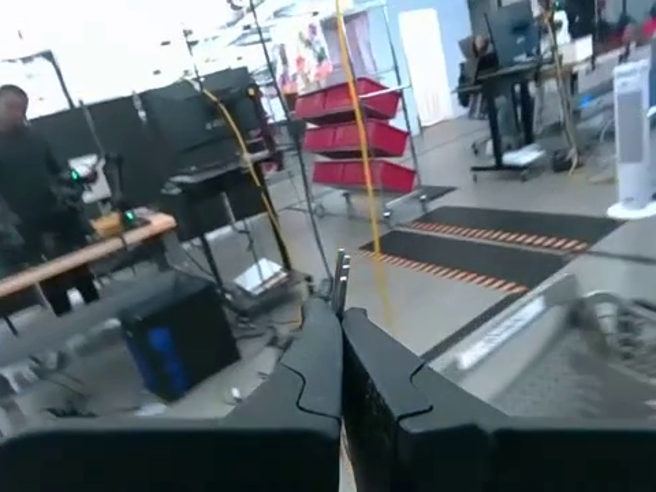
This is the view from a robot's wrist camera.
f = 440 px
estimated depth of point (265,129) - 2.6 m
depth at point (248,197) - 2.7 m
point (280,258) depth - 3.2 m
